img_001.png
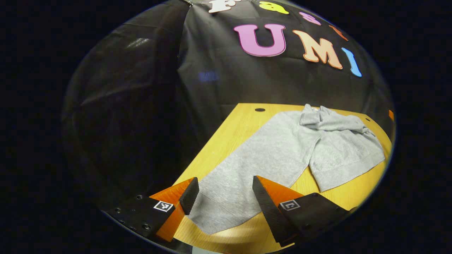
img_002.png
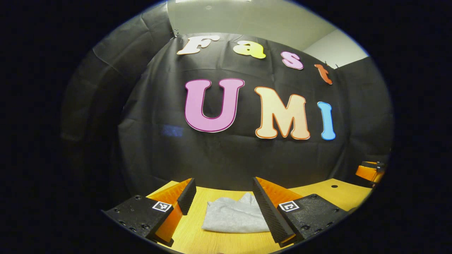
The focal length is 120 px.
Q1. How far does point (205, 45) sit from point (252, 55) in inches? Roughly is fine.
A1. around 14 in

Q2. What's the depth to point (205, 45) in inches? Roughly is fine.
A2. around 23 in

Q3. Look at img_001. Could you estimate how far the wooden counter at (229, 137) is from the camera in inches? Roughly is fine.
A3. around 13 in

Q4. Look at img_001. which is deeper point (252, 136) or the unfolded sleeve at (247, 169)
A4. point (252, 136)

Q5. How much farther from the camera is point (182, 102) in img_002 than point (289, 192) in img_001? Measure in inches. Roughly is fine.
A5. 18 in

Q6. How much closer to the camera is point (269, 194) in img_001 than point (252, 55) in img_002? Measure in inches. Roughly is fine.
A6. 19 in

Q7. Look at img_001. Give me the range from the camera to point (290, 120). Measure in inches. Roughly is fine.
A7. around 14 in

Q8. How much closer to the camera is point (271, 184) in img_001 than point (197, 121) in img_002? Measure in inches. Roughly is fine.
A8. 16 in

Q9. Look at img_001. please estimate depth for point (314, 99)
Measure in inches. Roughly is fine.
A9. around 20 in

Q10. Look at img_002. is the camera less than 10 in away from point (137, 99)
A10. nope

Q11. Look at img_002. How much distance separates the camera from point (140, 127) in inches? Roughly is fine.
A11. around 21 in

